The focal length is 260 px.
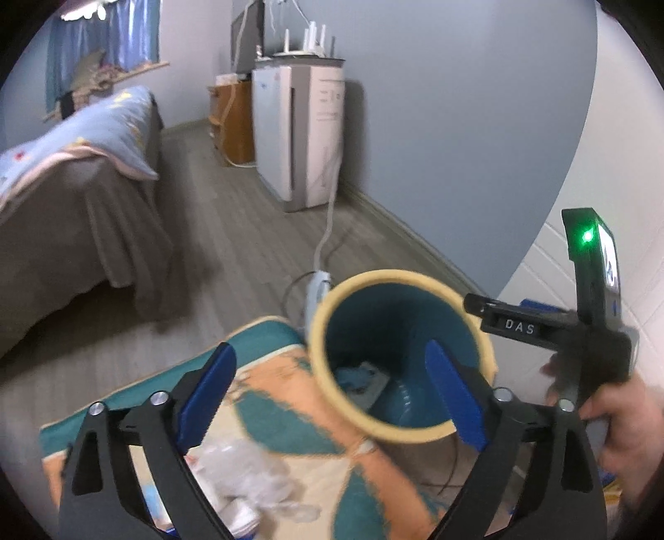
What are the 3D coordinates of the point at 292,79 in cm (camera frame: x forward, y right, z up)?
(63.1, -12.6, 61.5)

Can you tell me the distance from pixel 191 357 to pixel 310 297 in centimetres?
35.0

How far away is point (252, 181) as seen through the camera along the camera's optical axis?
1.189 meters

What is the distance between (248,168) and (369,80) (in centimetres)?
86.5

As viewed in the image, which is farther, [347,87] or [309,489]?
[347,87]

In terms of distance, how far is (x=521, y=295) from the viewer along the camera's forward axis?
383mm

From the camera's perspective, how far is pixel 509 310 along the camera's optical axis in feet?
0.472

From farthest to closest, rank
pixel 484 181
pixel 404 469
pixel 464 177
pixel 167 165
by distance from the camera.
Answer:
pixel 167 165 → pixel 464 177 → pixel 484 181 → pixel 404 469

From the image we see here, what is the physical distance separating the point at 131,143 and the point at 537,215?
3.473 feet

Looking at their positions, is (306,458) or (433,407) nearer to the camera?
(306,458)

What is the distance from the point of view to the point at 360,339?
472 mm

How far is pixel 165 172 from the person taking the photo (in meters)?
1.313

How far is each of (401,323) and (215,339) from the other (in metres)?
0.446

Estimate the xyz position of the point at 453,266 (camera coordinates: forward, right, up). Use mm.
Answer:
(722, 371, 24)

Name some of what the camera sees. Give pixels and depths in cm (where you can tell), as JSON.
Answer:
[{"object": "bed", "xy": [75, 195]}, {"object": "white appliance", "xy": [299, 133], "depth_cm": 78.2}, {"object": "bin", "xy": [398, 316], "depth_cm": 44.8}, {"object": "mask", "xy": [353, 375], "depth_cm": 49.3}, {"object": "box", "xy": [377, 382], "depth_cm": 51.5}]

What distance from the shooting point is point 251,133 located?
1258 millimetres

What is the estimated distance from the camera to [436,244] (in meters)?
0.761

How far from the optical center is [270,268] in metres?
0.769
